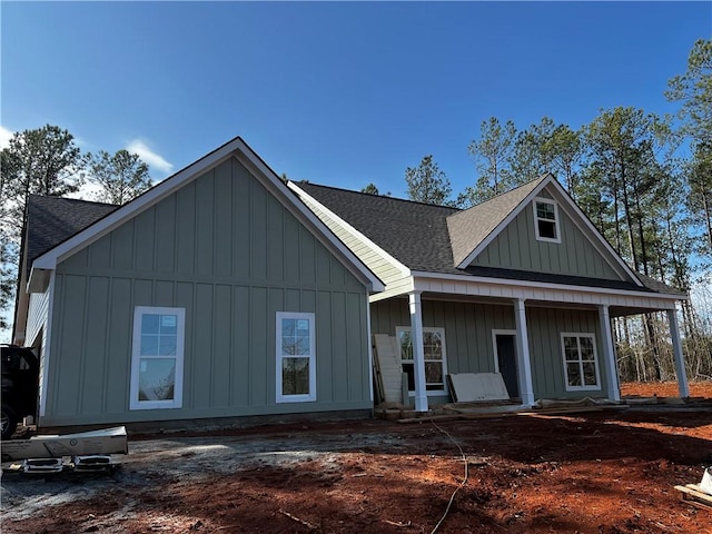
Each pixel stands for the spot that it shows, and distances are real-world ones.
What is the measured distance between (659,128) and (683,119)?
1409mm

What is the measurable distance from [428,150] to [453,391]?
25747 mm

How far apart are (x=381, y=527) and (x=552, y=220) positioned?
1296cm

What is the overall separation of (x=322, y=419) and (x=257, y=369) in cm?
166

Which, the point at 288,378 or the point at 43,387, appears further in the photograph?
the point at 288,378

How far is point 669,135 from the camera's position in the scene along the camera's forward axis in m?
26.6

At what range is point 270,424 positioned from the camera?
958cm

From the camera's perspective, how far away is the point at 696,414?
11.2 meters

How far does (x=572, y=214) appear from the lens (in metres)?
15.3

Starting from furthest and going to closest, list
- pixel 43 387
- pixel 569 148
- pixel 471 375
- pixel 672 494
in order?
pixel 569 148
pixel 471 375
pixel 43 387
pixel 672 494

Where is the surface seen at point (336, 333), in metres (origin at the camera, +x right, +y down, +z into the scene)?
(-0.41, 1.39, 10.69)

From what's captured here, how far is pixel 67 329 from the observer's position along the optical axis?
27.0ft

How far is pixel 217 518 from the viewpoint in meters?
3.85

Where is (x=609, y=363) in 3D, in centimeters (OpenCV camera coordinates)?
(685, 261, 1382)

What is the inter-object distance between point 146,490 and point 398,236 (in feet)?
33.3

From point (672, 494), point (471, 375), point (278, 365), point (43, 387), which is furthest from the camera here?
point (471, 375)

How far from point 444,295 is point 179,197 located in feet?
22.4

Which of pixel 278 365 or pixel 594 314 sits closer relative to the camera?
pixel 278 365

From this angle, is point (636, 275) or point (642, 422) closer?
point (642, 422)

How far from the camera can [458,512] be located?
13.6ft

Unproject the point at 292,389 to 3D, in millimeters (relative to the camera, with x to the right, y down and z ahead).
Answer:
(-1253, 2409, 10000)

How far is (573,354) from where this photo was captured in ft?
53.4

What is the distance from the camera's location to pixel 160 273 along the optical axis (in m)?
9.14
